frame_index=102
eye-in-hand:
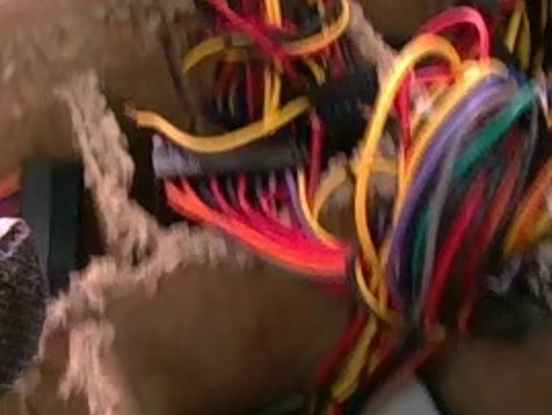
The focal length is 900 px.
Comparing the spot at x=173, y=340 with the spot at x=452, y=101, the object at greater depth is the spot at x=173, y=340.
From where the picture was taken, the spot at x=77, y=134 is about 26.7 cm away.
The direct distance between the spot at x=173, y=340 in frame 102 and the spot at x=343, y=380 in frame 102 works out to 4.9 cm.
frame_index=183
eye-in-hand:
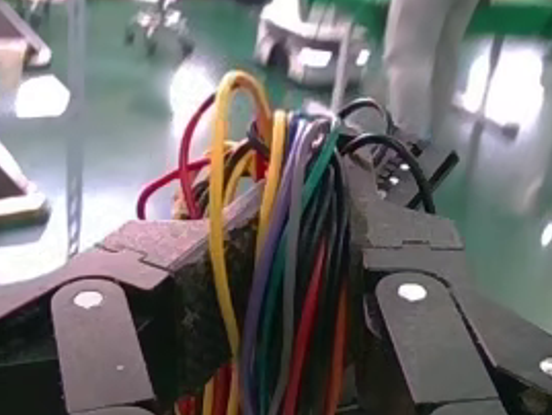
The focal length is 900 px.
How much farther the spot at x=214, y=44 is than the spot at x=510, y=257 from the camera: 170.5 cm.
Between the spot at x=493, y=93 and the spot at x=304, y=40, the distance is 120.3 cm.
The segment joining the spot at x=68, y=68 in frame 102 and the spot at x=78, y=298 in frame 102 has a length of 9.2 cm.
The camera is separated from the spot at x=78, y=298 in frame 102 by 22.4 cm.
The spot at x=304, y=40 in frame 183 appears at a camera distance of 423.2 cm.
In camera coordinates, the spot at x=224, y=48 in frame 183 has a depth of 469.8 cm.
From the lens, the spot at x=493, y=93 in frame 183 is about 482.1 cm away.
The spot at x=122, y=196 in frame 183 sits 293.8 cm from the camera.
